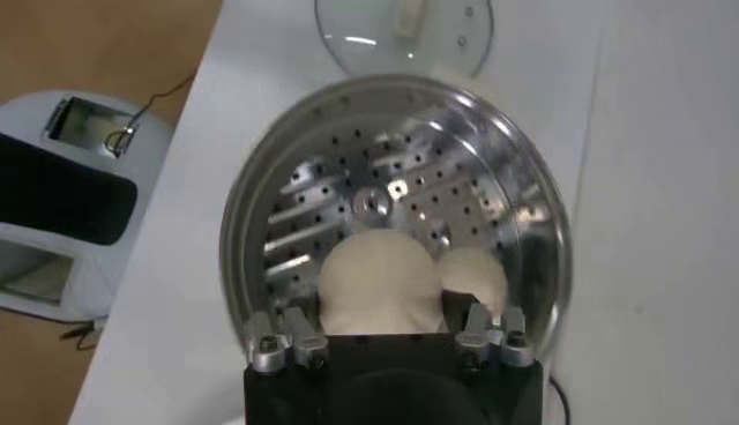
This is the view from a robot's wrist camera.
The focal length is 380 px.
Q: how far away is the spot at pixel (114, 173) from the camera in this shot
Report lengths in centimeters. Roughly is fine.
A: 98 centimeters
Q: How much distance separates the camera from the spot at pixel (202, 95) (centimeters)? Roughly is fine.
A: 52 centimeters
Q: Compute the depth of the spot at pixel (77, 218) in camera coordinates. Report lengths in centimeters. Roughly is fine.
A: 87 centimeters
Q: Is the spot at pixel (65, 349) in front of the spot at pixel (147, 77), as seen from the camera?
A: Yes
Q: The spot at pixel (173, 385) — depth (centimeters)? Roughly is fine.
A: 46 centimeters
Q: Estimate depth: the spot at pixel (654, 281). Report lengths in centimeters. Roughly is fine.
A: 60 centimeters
